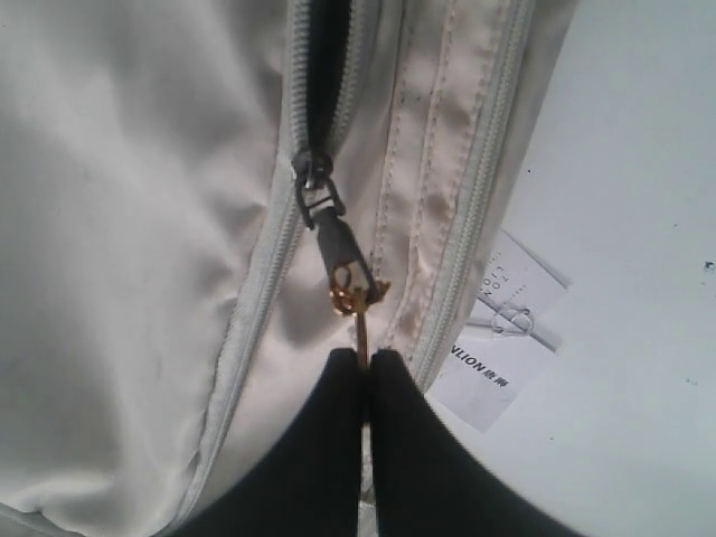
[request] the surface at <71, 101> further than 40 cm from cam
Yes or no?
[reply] No.
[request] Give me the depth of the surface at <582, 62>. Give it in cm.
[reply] The camera is 27.2 cm from the surface at <582, 62>.
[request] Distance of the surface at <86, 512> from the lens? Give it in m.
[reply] Around 0.218 m.
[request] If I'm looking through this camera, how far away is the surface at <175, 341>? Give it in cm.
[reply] Roughly 21.1 cm.
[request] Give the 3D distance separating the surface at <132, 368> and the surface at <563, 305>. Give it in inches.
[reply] Approximately 8.7 in.
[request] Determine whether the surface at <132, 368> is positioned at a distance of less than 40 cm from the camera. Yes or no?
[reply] Yes.
